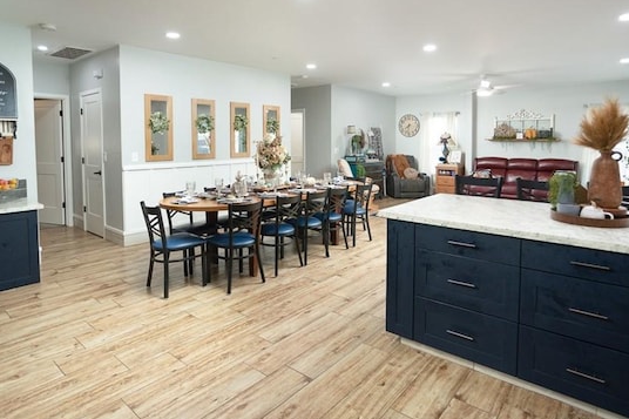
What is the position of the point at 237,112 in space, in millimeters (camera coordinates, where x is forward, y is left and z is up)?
(7093, 1312, 1667)

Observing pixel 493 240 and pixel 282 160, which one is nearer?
pixel 493 240

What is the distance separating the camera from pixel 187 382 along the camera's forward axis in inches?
97.7

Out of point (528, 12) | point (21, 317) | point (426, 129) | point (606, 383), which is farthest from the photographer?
point (426, 129)

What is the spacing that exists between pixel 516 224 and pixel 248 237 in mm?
2536

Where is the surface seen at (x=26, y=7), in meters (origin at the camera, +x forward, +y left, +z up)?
(4.03, 2.78, 1.95)

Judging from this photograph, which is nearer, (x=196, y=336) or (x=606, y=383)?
(x=606, y=383)

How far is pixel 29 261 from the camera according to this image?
4.14 meters

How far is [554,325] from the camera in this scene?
7.08 feet

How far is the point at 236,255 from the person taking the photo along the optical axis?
4993 millimetres

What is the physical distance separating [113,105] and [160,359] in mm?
4282

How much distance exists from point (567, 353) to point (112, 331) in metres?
3.02

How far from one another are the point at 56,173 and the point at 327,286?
552 cm

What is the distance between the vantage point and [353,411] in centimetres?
219

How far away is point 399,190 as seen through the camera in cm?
1047

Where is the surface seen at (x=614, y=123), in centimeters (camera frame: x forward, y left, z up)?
(225, -165, 47)

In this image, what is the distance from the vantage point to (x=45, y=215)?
724 centimetres

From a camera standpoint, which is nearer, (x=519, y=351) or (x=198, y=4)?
(x=519, y=351)

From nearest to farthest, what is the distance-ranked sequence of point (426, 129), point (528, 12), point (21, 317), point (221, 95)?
1. point (21, 317)
2. point (528, 12)
3. point (221, 95)
4. point (426, 129)

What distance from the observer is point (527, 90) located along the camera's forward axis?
9692 mm

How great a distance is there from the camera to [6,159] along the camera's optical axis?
14.9 feet

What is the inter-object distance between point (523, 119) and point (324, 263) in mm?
7476

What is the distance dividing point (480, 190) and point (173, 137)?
4.44m
